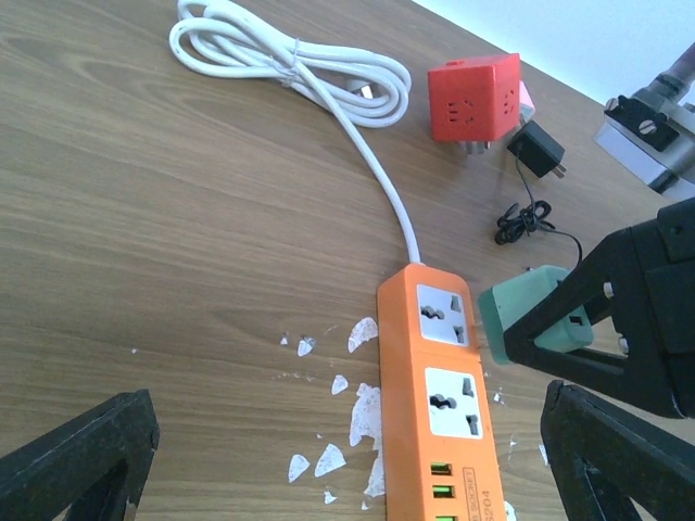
[request] If a plan requires the plug near x=532, y=143 to be left of the gripper in the camera view, is that requirement met?
[reply] no
[request] If a cord tied at the lens exactly reached the orange power strip near x=440, y=456, would it be too short for the plug near x=532, y=143?
[reply] yes
[request] In the camera image, if the gripper moves a little to the left, is it moving toward or away from the plug near x=532, y=143?
[reply] away from
[request] Does `assert z(the orange power strip near x=440, y=456) >= z(the plug near x=532, y=143)` pass, with z the distance along the camera's optical axis?
[reply] no
